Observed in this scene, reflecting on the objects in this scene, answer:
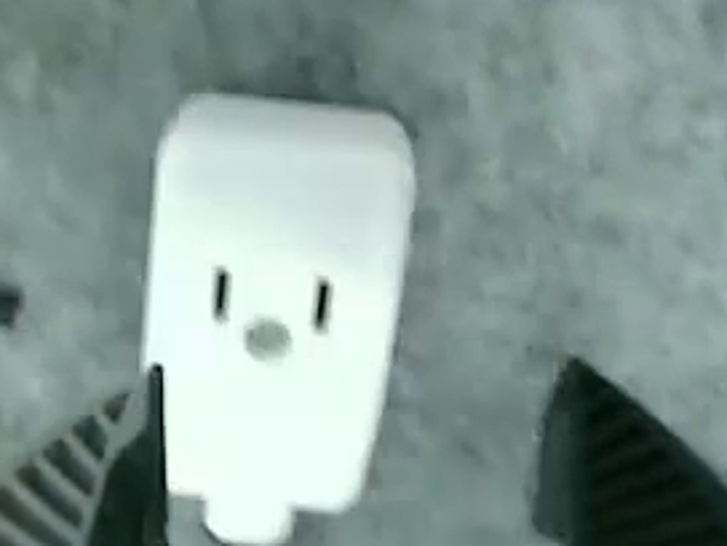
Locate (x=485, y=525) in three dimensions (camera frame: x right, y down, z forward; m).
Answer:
(0.016, 0.034, 0.170)

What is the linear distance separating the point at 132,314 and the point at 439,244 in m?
0.04

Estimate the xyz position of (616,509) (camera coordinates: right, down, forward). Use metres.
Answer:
(0.020, 0.019, 0.103)

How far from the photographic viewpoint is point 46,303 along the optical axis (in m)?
0.15

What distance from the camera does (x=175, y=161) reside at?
124 mm

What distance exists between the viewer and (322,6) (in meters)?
0.14

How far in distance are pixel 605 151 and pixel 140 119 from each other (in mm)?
55

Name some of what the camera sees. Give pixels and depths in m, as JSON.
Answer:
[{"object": "white outlet socket", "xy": [263, 322], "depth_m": 0.131}]

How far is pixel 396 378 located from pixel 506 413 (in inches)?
0.60

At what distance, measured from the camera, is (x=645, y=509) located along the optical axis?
0.10m

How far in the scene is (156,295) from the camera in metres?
0.13

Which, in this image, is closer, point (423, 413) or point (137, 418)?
point (137, 418)

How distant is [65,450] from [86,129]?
4.5cm

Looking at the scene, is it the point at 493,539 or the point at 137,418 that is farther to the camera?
the point at 493,539

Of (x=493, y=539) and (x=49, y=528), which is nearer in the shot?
(x=49, y=528)

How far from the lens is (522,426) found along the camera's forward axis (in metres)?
0.16

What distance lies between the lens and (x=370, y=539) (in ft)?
0.57

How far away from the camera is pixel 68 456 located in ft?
0.36
